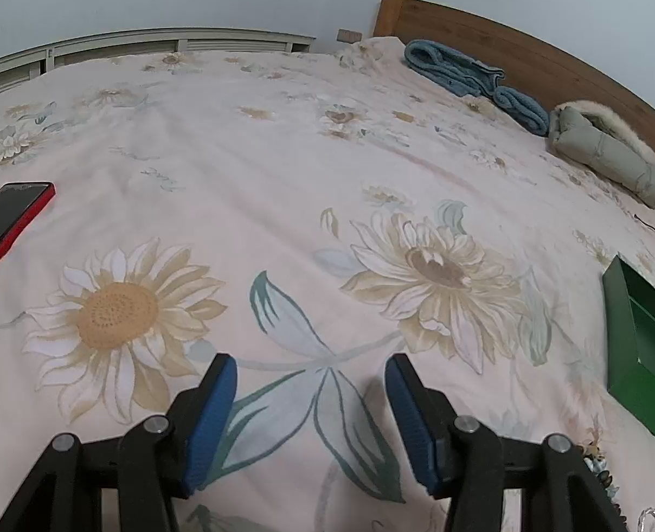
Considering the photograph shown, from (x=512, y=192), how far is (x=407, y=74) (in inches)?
40.70

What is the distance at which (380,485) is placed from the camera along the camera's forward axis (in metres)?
0.101

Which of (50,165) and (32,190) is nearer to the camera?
(32,190)

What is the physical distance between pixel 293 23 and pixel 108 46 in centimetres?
112.7

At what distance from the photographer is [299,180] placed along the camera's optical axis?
0.268 metres

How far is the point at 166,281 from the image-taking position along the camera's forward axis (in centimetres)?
15.2

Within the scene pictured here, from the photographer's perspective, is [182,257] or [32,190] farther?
[32,190]

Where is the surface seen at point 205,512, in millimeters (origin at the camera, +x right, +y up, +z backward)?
(-38, -79, -80)

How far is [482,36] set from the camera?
4.081ft

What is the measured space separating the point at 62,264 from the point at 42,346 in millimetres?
57

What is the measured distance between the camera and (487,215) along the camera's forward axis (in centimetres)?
31.0

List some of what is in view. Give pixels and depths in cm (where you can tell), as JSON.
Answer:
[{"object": "blue towel", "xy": [474, 80], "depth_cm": 111.5}, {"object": "silver ring", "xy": [651, 530]}, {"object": "grey jacket", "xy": [609, 151]}]

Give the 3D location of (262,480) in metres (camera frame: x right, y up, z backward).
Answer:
(-0.021, -0.072, -0.094)

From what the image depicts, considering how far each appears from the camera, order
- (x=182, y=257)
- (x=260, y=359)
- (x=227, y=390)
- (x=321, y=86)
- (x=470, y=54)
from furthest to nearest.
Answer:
(x=470, y=54), (x=321, y=86), (x=182, y=257), (x=260, y=359), (x=227, y=390)

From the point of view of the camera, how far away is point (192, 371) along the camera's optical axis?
119mm

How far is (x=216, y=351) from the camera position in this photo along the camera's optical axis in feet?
0.426

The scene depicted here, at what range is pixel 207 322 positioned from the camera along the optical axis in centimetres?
14.0

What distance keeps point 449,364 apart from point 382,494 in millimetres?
76
